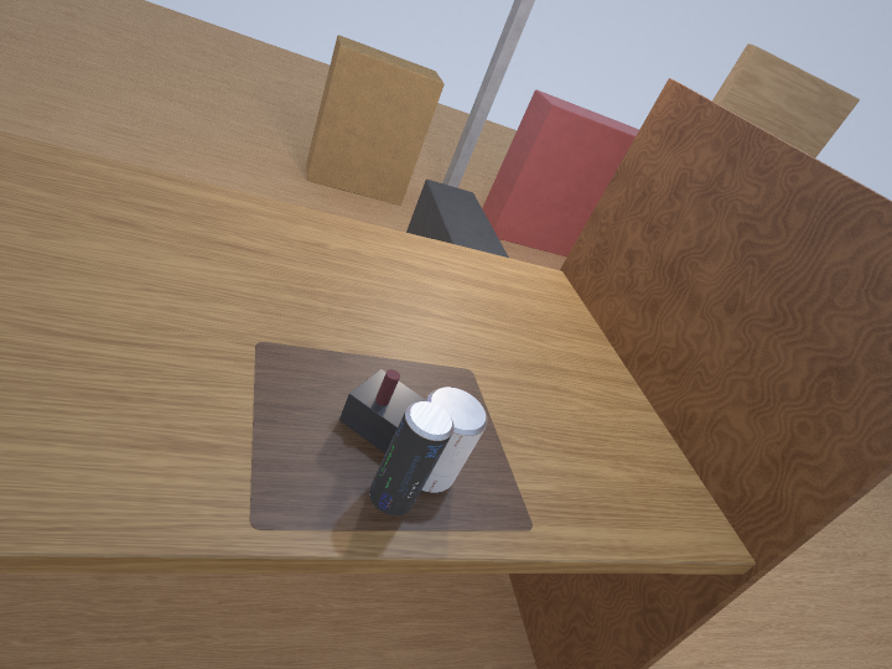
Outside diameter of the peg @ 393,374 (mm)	18 millimetres
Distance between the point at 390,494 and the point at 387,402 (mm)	122 millimetres
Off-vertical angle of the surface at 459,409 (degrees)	90 degrees
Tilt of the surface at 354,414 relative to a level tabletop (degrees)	90 degrees
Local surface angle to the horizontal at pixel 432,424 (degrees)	0 degrees
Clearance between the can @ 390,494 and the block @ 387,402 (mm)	33 millimetres
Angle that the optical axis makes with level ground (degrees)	32 degrees
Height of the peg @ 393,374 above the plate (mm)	45 millimetres
